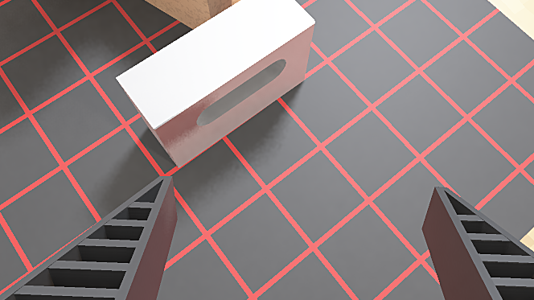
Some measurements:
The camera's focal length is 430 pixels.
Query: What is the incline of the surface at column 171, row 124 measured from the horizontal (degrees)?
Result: ~89°
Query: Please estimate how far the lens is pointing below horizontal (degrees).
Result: ~71°
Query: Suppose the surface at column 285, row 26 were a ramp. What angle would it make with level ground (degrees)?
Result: ~0°
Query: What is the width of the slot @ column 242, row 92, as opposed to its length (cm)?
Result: ~1.7 centimeters
